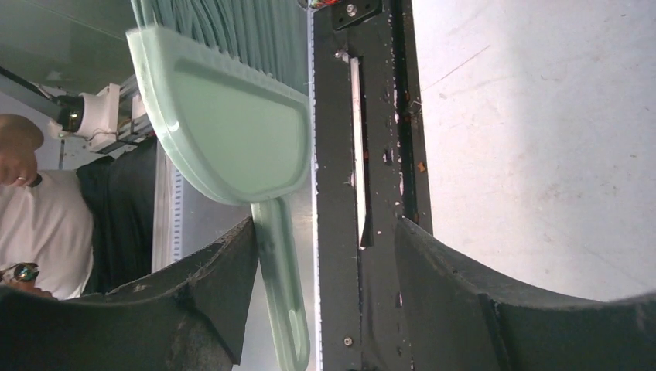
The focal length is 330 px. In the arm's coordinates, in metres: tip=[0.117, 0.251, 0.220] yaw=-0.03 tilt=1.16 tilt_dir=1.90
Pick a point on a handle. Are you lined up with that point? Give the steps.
Handle: at (271, 216)
Where the gripper would land if it went straight down: (469, 228)
Gap right in the picture ≈ -0.008 m
Gap up in the picture ≈ 0.002 m
Picture right, in the arm's axes = (cos(yaw), sin(yaw)) = (cos(-0.03), sin(-0.03)) = (1.000, -0.030)
Picture up, in the arm's axes = (-sin(yaw), cos(yaw)) = (0.030, 1.000)
Move = gap right * picture right + gap up * picture up = -0.008 * (1.000, -0.030) + 0.002 * (0.030, 1.000) = (-0.008, 0.002) m
Goal = tip + move = (0.117, 0.251) + (-0.008, 0.002) = (0.109, 0.253) m
Distance to move = sqrt((-0.008)^2 + 0.002^2) = 0.008 m
Lined up (within 0.02 m)? 0.008 < 0.02, so yes
